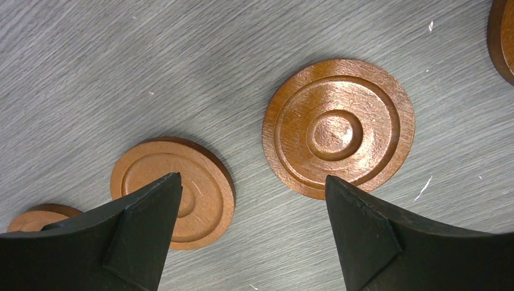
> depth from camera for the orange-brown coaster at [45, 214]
9.7 inches
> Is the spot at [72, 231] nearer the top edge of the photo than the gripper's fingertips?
no
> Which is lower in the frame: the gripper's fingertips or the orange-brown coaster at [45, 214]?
the orange-brown coaster at [45, 214]
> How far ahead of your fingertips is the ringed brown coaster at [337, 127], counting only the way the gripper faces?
2.1 inches
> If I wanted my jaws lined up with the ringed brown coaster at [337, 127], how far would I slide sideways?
2.5 inches to the right
